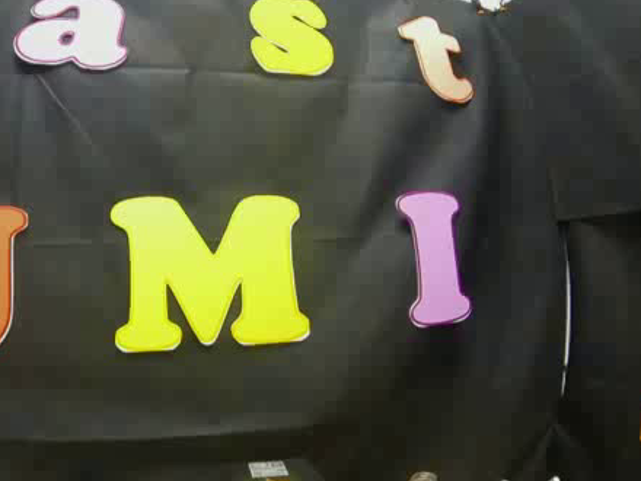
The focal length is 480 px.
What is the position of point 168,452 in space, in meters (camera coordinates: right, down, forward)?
(-0.220, 0.381, 0.635)

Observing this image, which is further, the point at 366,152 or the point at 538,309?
the point at 538,309

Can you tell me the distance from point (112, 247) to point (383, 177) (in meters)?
0.520

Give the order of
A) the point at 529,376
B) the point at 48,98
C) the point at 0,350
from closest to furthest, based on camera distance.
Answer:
the point at 0,350, the point at 48,98, the point at 529,376

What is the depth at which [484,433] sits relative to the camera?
2.959ft

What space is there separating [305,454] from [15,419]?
49.3 cm

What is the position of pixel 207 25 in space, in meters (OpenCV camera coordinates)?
(-0.181, -0.490, 0.825)

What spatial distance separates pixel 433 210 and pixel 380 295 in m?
0.223

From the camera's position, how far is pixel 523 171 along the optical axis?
3.413 feet

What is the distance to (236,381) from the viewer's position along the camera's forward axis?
2.321ft

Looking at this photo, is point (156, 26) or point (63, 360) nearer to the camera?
point (63, 360)

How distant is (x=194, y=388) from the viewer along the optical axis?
67.8 cm

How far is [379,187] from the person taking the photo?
88.9cm

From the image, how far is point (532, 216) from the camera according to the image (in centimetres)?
102.4

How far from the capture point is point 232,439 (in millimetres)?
683

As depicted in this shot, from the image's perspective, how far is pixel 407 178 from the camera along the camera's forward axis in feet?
3.008

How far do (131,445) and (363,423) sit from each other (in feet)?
1.342

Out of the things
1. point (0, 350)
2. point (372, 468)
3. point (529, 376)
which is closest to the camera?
point (0, 350)

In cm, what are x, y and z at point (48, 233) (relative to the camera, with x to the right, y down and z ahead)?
(-42.0, -2.0, 63.8)

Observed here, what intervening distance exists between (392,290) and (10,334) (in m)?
0.661

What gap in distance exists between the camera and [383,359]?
81.9 cm

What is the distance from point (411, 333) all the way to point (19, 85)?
0.873m

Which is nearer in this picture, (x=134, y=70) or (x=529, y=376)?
(x=134, y=70)
